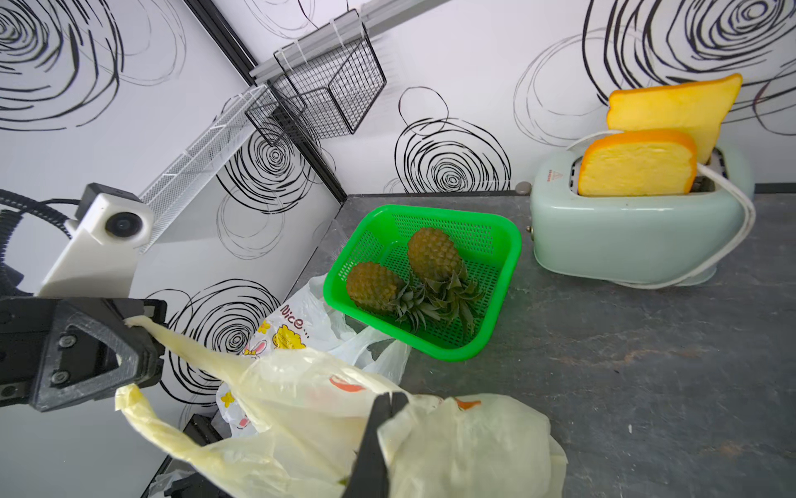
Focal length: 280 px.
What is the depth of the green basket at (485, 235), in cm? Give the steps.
True size: about 26.3 cm
Opposite edges: (393, 337), (455, 210)
Apparent size = sqrt((455 - 393)^2 + (337 - 210)^2) = 141 px
Distance = focal length * true size / apparent size = 280 * 26.3 / 141 = 52.2 cm
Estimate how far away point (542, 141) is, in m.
0.58
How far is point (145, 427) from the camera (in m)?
0.16
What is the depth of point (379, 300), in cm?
53.9
